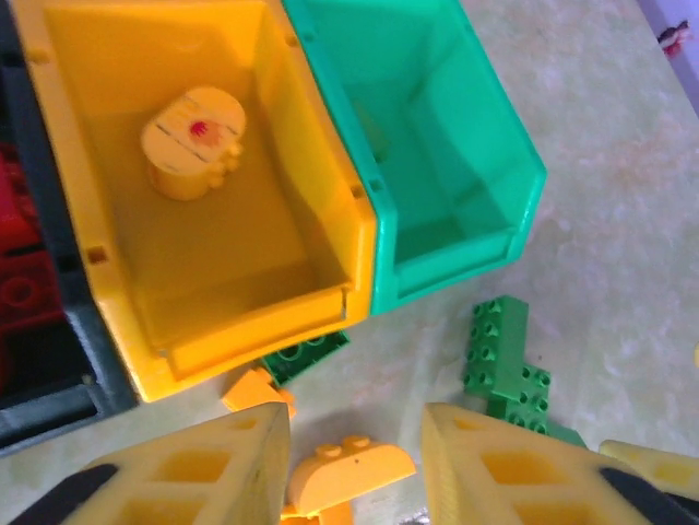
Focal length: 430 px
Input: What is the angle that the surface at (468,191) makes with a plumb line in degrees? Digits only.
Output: 2
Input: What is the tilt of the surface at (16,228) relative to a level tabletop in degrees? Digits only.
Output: 89
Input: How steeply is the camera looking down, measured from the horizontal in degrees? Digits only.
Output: 64
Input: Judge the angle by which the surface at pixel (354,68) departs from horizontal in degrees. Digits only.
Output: 90
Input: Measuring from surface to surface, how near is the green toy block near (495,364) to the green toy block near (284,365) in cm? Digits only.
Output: 8.6
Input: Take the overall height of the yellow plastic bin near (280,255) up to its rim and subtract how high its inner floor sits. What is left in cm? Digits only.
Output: 7.6
